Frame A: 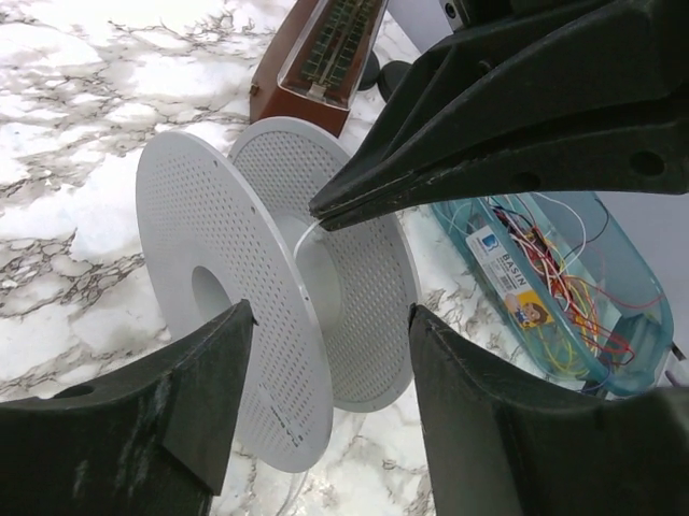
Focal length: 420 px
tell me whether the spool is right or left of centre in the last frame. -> Left.
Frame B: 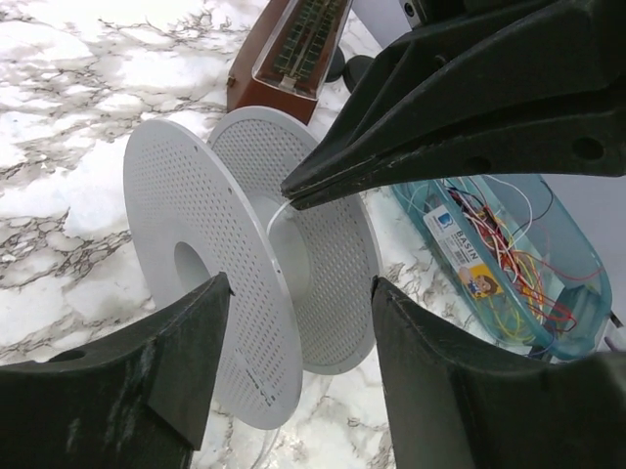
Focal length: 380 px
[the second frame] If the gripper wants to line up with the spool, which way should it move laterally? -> Left.
